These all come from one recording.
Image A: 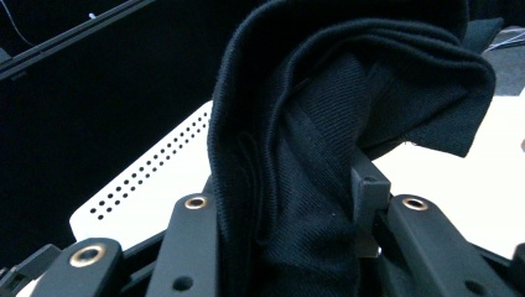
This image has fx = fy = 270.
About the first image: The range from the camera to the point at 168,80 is 116.0 centimetres.
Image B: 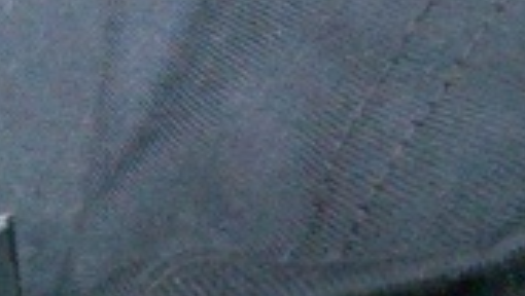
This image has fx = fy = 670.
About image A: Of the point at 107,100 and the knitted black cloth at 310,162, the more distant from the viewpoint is the point at 107,100.
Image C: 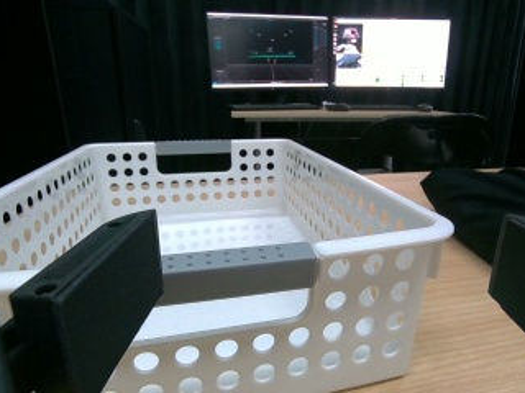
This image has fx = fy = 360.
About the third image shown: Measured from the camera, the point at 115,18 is 120.2 centimetres away.
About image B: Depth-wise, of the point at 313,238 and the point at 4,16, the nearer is the point at 313,238.
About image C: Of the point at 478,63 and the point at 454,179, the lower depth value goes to the point at 454,179.
